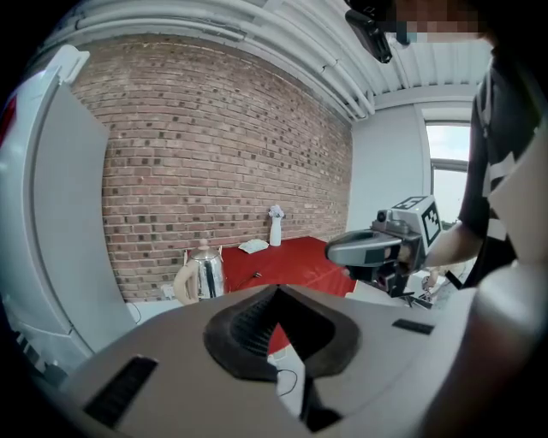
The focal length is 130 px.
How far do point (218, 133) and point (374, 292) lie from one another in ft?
7.59

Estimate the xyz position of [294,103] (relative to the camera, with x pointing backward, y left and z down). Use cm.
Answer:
(-104.1, -19.5, -117.3)

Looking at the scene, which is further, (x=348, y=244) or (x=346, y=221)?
(x=346, y=221)

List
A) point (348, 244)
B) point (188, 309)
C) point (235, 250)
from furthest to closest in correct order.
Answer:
point (235, 250)
point (348, 244)
point (188, 309)

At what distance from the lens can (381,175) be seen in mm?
1433

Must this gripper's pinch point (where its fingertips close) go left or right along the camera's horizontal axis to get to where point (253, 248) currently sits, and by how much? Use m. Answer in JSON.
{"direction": "left", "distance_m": 0.158}

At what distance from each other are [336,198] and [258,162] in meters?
1.17

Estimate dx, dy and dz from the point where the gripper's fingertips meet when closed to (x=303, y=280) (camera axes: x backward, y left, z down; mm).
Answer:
(-469, -130, 239)

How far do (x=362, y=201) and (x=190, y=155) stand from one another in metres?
2.09

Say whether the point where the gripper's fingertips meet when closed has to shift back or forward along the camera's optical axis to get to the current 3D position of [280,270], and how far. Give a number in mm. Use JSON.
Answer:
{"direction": "forward", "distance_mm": 552}

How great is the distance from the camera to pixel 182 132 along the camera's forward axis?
24.53 inches

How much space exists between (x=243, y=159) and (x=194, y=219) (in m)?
0.55

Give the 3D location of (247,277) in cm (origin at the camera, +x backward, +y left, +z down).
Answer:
(-57.5, 12.8, 27.7)

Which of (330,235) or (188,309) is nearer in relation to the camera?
(188,309)

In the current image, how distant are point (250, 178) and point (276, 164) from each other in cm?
27.0

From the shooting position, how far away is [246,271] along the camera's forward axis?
630 millimetres

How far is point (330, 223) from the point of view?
1.64m

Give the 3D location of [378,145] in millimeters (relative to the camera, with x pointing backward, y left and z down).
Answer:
(-1409, -1484, -1075)

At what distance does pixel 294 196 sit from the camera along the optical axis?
1.22 m

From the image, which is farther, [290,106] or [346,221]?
[346,221]

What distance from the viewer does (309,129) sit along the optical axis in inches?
47.25

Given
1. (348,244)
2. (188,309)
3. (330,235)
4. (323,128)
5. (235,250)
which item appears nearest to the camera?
(188,309)

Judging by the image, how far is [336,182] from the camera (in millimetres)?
1596

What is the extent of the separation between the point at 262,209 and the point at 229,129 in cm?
65.9

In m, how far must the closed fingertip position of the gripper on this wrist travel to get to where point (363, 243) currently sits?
0.12

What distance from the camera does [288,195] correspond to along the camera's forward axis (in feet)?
3.87

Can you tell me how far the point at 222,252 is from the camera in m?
0.83
